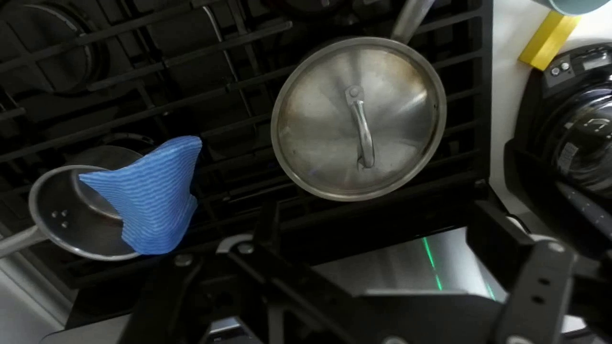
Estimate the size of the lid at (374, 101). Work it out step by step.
Physical span ≈ 18.8 cm
Edges: (295, 182), (420, 56)
Span in the image = sqrt((420 - 295)^2 + (182 - 56)^2) = 177 px
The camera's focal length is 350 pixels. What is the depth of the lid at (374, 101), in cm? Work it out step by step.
Depth = focal length * physical span / span in the image = 350 * 18.8 / 177 = 37.2 cm
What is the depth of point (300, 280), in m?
0.092
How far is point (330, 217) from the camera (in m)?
0.582
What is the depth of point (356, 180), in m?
0.430
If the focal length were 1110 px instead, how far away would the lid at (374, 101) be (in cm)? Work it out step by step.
Depth = focal length * physical span / span in the image = 1110 * 18.8 / 177 = 117.9 cm
